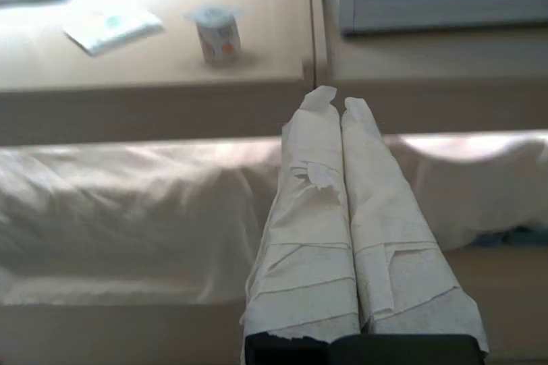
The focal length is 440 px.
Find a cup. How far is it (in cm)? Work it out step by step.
Position in the image: (217, 34)
Endpoints: (209, 6), (232, 60)
Size in the image = sqrt((232 - 209)**2 + (60 - 6)**2) = 59 px
True size ~ 7.5 cm
Distance = focal length * true size / size in the image = 440 * 7.5 / 59 = 55.9 cm
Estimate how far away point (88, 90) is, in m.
0.563
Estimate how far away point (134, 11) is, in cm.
72.5
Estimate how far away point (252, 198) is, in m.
0.857
